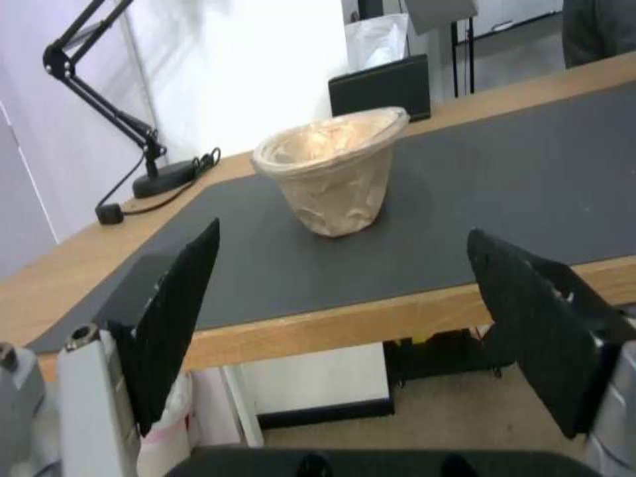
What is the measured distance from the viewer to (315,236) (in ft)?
1.09

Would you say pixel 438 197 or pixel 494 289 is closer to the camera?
pixel 494 289

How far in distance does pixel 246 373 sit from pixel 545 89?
3.502ft

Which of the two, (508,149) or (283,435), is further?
(283,435)

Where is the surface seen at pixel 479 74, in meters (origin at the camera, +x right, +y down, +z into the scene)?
(1.252, -0.968, 2.461)

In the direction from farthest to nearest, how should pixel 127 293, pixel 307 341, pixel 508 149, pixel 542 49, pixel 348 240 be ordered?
1. pixel 542 49
2. pixel 508 149
3. pixel 348 240
4. pixel 307 341
5. pixel 127 293

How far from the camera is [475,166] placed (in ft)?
1.23

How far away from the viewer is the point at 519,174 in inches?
12.97

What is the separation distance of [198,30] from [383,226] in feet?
2.31

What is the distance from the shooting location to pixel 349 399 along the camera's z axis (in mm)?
1144

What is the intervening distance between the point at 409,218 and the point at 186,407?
98.4 cm

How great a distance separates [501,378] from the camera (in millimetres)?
1182

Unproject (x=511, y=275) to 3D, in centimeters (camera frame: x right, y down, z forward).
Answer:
(6.1, 0.8, 10.0)

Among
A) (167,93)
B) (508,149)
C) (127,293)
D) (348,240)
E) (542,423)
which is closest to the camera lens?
(127,293)

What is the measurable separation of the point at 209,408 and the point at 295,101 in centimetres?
85.2

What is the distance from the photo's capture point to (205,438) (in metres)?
1.19

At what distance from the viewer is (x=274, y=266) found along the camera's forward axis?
12.03 inches

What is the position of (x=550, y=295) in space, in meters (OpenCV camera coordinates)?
(0.062, 0.011, 0.085)

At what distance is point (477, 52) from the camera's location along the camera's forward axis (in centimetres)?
241.9

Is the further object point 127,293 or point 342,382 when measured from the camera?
point 342,382

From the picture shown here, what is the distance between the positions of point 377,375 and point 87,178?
39.46 inches

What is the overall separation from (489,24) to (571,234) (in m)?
2.59

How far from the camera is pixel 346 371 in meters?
1.11
